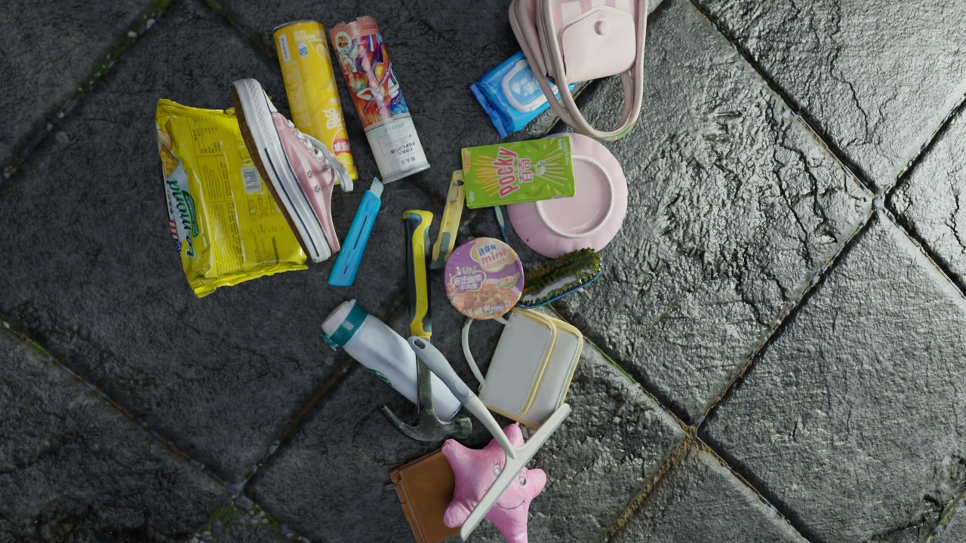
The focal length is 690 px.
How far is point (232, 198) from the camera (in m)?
0.862
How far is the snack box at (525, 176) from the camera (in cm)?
98.9
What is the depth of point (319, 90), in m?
0.897
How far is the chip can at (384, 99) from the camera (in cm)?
95.0
